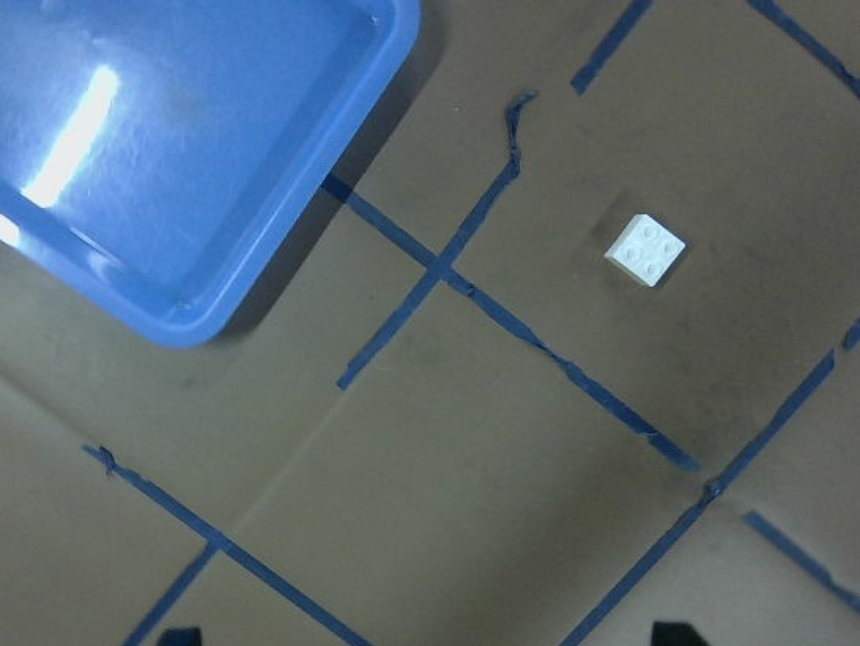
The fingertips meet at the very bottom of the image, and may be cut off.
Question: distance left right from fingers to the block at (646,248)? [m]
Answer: 0.155 m right

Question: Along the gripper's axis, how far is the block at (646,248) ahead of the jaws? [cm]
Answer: 29.5 cm

